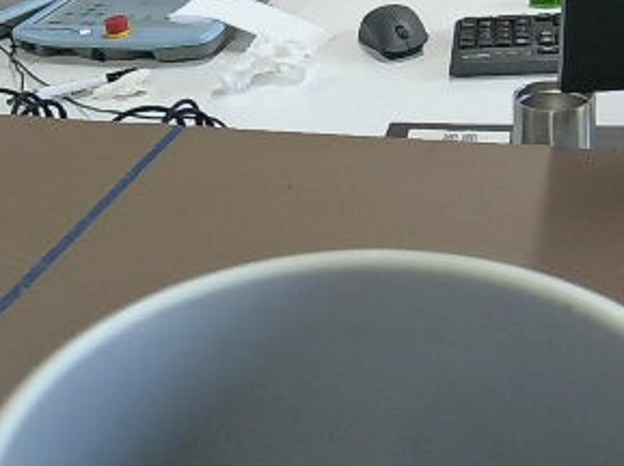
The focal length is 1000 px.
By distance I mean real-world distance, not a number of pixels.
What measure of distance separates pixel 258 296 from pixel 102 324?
0.86 inches

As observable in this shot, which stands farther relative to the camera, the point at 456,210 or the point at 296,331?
the point at 456,210

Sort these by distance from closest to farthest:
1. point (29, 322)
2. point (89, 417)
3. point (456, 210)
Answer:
1. point (89, 417)
2. point (29, 322)
3. point (456, 210)

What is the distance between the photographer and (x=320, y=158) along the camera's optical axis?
28.02 inches

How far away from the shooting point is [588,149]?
0.68 m

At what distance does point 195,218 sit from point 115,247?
56 mm

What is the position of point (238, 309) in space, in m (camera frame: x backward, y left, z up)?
(-0.138, 0.010, -0.010)

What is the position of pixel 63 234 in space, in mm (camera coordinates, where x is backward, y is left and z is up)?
(-661, 166, -1)

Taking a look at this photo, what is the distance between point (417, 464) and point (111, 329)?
5.0 cm

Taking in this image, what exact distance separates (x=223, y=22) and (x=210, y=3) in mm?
74

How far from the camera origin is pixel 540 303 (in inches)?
5.11

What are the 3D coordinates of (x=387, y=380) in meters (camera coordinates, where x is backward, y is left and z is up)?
(-0.144, -0.011, -0.021)

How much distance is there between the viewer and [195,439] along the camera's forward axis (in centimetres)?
14.0

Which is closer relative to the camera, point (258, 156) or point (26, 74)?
point (258, 156)

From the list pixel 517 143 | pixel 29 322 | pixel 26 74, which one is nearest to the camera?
pixel 29 322

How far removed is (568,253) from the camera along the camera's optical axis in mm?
582

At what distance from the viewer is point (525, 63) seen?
1.03 m

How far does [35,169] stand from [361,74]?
442mm

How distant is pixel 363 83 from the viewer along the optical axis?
3.485 ft

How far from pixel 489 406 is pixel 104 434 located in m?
0.05

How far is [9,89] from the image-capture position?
108.4 cm

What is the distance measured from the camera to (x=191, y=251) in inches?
24.67
